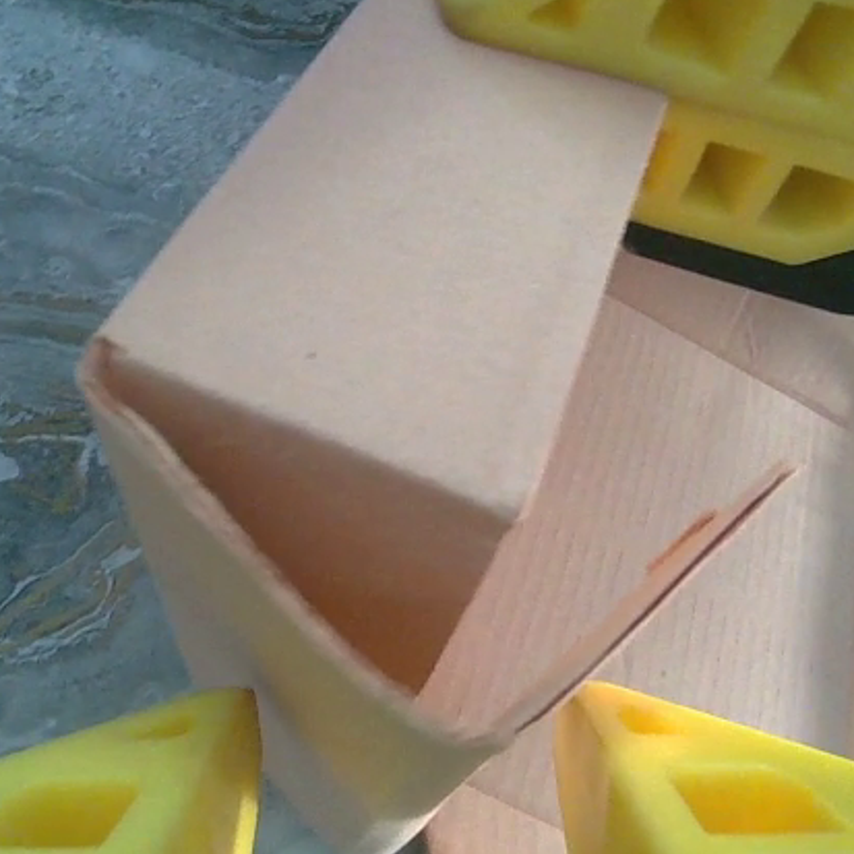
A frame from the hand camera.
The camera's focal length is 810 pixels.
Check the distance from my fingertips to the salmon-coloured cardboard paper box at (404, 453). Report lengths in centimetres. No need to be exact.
~4 cm
